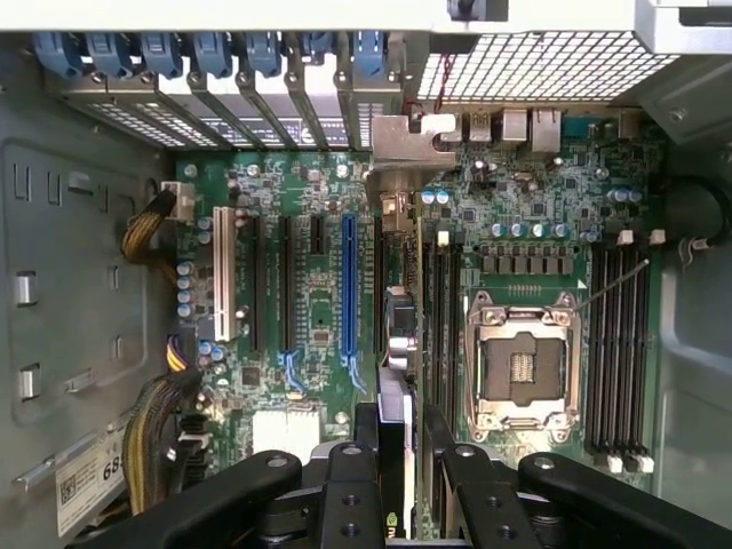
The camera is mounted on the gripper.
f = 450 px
The spot at 97,108 has a depth from the camera of 20.5 cm.
Of the spot at 571,380 and the spot at 12,260, the one nearer the lens is the spot at 12,260.
The scene depth at the spot at 213,386 is 30.4 cm.
The spot at 502,185 lies at roughly 29.1 cm from the camera.
Between the spot at 571,380 and the spot at 97,108, the distance is 31.2 cm.
As the crow flies, the spot at 502,185 to the spot at 12,260 is 26.0 cm.
